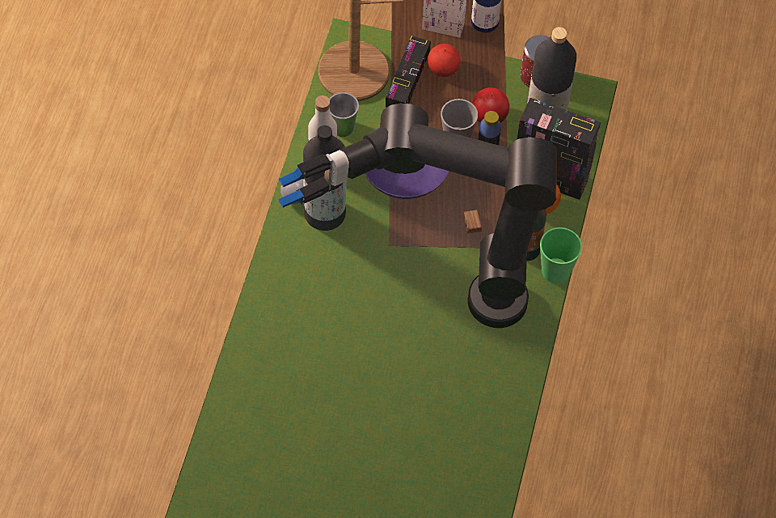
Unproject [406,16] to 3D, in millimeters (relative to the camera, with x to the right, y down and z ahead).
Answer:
(43, -546, 4512)

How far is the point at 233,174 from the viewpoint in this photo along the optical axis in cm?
530.6

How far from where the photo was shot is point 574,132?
4.11 m

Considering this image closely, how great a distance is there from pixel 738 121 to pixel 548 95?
1342 millimetres

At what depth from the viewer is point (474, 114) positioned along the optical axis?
14.086 feet

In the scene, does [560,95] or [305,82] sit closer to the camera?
[560,95]

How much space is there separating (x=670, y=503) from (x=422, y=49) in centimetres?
129.8

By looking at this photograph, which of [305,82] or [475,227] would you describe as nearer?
[475,227]

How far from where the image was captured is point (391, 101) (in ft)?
14.30

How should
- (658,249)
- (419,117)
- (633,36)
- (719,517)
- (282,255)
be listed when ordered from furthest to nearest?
(633,36)
(658,249)
(719,517)
(282,255)
(419,117)

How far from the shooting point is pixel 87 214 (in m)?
5.23

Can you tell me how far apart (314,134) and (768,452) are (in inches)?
59.90

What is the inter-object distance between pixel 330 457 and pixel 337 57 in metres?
0.96

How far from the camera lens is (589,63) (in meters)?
5.51

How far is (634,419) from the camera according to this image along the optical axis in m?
4.98

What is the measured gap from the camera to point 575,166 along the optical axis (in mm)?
4180

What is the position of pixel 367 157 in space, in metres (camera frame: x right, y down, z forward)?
(-0.040, -0.195, 3.858)
